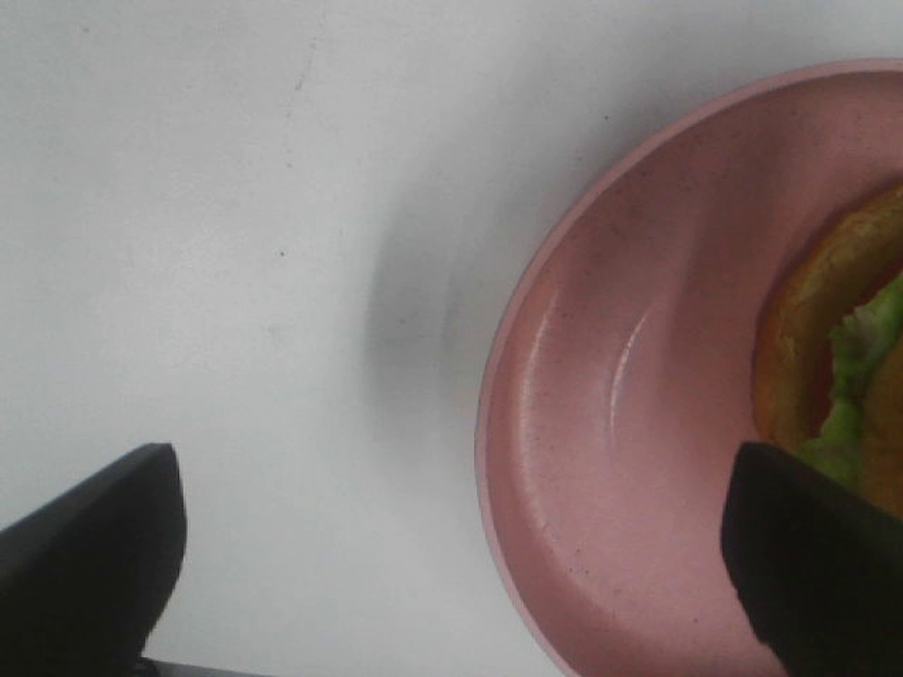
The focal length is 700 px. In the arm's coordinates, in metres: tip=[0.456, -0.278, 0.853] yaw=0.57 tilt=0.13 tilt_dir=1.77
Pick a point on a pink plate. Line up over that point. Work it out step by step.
Pink plate: pixel (615, 415)
Where the gripper would land: (430, 342)
Gap right in the image: about 0.057 m
Gap up in the image: about -0.022 m
Image right, in the arm's axes = (cos(yaw), sin(yaw)) = (cos(0.57), sin(0.57)) = (0.842, 0.540)
Image up, in the arm's axes = (-sin(yaw), cos(yaw)) = (-0.540, 0.842)
Move = gap right * image right + gap up * image up = 0.057 * (0.842, 0.540) + (-0.022) * (-0.540, 0.842) = (0.060, 0.012) m
New position = tip + move = (0.456, -0.278) + (0.060, 0.012) = (0.516, -0.266) m
Length of the move = sqrt(0.060^2 + 0.012^2) = 0.061 m
Lined up before the move (within 0.02 m)? 0.061 >= 0.02, so no
